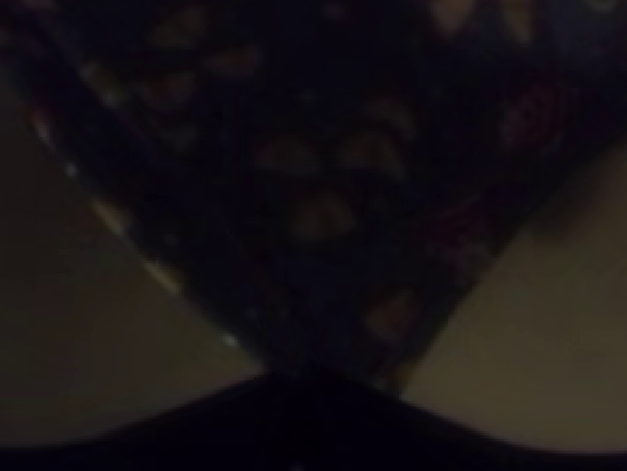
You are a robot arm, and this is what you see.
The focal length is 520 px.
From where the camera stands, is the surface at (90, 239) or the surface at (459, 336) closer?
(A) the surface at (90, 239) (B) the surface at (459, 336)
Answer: (B) the surface at (459, 336)
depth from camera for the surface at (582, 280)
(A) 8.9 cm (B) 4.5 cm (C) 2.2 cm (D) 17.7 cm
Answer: (D) 17.7 cm
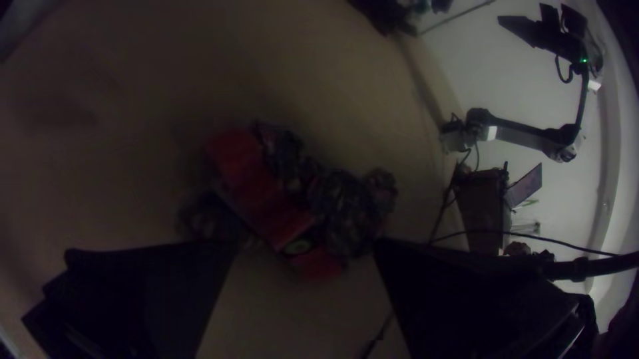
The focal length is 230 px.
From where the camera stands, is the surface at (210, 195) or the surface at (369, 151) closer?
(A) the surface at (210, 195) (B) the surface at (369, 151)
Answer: (A) the surface at (210, 195)
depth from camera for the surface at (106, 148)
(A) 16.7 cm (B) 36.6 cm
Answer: (A) 16.7 cm
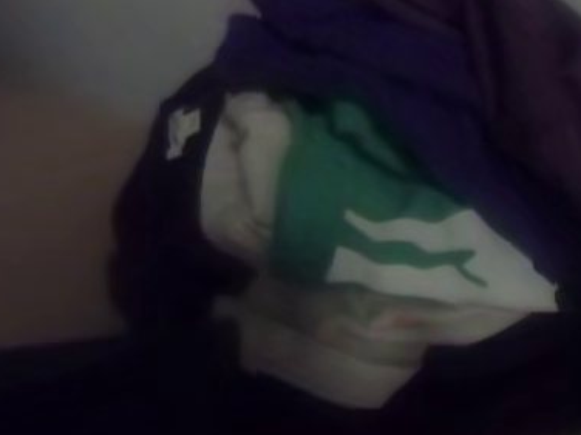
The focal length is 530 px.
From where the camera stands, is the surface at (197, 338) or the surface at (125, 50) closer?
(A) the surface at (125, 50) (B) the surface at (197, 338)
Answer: (B) the surface at (197, 338)
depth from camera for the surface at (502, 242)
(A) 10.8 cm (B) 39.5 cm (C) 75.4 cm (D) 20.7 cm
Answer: (D) 20.7 cm
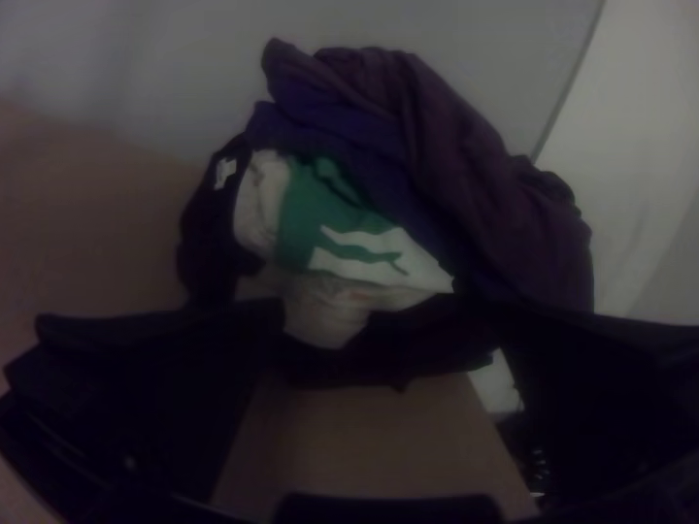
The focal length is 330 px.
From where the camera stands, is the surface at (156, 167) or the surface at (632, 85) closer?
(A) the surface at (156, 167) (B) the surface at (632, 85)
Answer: (A) the surface at (156, 167)
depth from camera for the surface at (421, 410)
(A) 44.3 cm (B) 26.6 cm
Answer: (B) 26.6 cm
